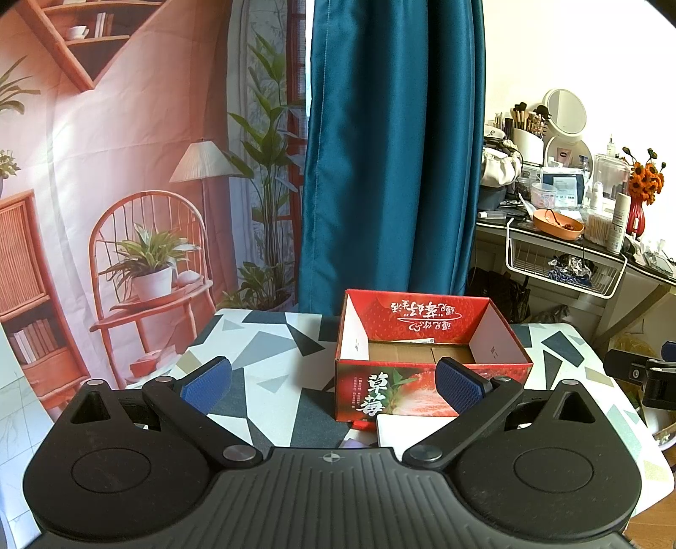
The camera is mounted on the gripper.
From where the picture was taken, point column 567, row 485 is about 4 cm away.
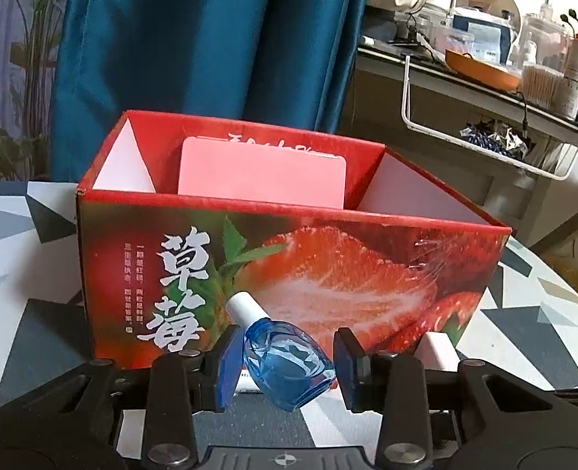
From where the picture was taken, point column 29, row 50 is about 75 cm away.
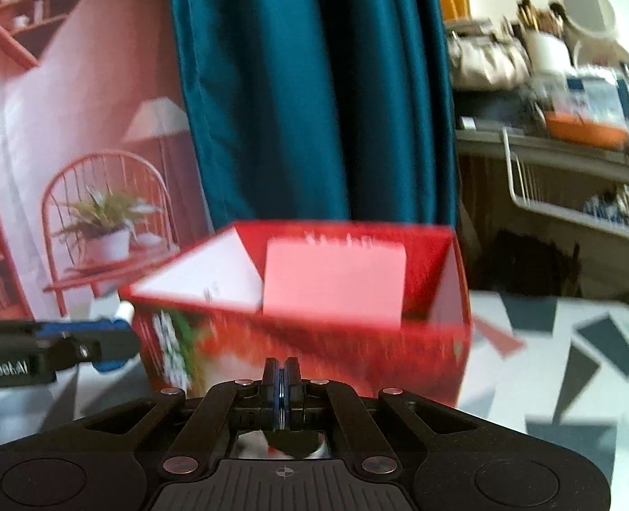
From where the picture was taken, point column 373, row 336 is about 20 cm away.
